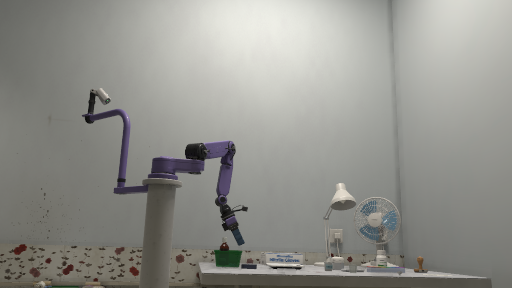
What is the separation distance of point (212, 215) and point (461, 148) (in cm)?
141.5

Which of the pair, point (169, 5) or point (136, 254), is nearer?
point (136, 254)

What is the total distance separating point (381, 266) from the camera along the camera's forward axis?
214.8 cm

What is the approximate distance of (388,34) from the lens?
3.02 metres

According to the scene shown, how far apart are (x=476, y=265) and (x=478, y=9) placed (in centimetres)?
127.5

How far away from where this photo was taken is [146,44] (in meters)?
2.66

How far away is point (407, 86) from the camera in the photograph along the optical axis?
9.139ft

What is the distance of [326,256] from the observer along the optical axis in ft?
7.99

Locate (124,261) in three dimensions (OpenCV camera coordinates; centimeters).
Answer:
(-72.7, 65.0, 235.0)

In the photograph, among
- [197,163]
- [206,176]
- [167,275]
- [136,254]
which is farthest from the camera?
[206,176]

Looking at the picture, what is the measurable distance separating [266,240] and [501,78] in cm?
149.9

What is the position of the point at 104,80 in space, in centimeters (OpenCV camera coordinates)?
(-91.1, -38.2, 255.8)

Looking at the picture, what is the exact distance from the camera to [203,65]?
106.33 inches

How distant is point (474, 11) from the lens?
2.19 metres

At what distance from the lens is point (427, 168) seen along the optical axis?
2496mm

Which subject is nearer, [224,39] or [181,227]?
[181,227]

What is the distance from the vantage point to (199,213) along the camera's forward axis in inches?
98.17

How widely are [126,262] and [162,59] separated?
1.23m

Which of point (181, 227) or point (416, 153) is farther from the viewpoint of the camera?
point (416, 153)

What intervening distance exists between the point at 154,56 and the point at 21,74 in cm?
76.5

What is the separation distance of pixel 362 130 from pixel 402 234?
712mm

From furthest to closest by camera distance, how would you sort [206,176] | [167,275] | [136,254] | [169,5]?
[169,5] → [206,176] → [136,254] → [167,275]

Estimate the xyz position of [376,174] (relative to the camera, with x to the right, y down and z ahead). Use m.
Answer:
(0.784, 0.198, 2.766)
